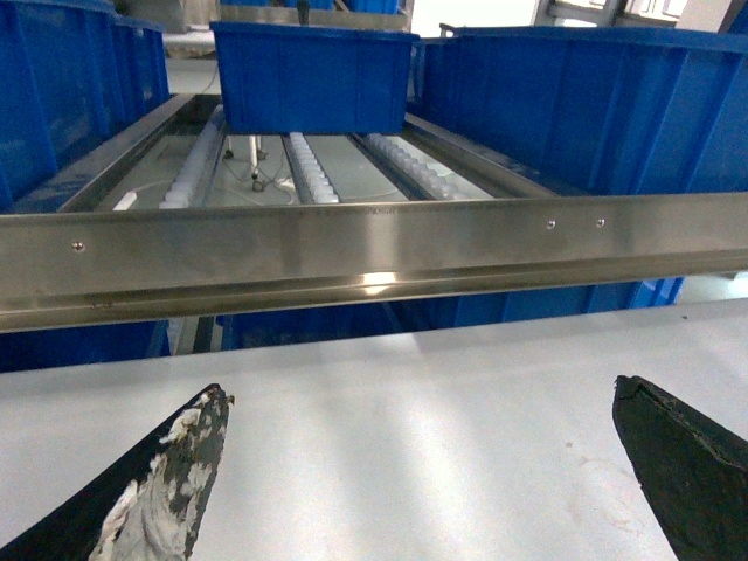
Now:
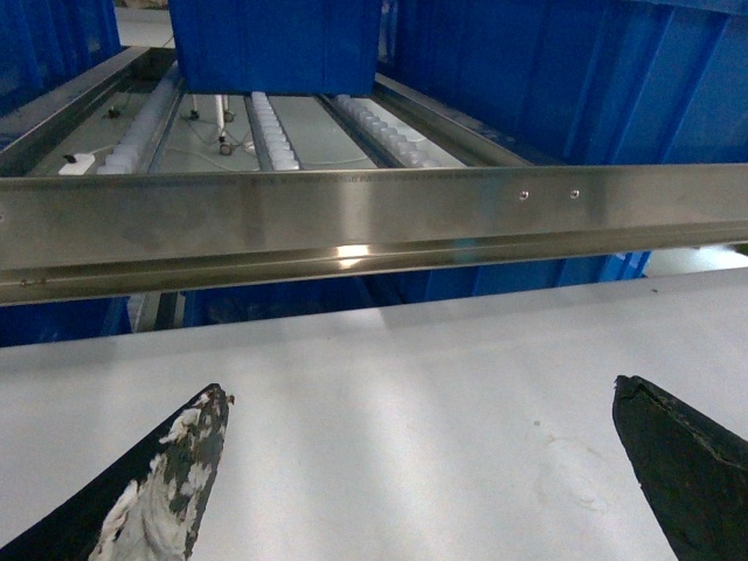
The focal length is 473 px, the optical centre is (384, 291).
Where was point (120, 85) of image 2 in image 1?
[169, 129]
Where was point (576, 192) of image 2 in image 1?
[602, 221]
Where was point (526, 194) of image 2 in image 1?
[553, 223]
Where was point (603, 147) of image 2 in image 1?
[626, 179]
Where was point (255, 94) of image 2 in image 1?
[293, 134]
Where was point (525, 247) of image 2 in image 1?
[552, 273]
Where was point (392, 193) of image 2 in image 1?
[425, 223]
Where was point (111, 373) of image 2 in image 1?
[164, 391]
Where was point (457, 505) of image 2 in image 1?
[491, 522]
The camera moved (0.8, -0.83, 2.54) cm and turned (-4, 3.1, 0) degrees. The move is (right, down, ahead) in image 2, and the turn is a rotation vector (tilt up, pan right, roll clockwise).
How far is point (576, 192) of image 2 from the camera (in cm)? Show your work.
Same point in image 1: (602, 221)
Lens distortion: small
Corrected for the turn = (602, 221) rotated by (4, -3.1, 0) degrees = (574, 189)
Shift in y = 189 − 192 = -3 px, too small to triangulate
Estimated depth ≈ 44.9 cm
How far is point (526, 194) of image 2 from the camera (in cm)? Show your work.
Same point in image 1: (553, 223)
Lens distortion: small
Corrected for the turn = (553, 223) rotated by (4, -3.1, 0) degrees = (527, 190)
Shift in y = 190 − 194 = -4 px, too small to triangulate
Estimated depth ≈ 43.3 cm
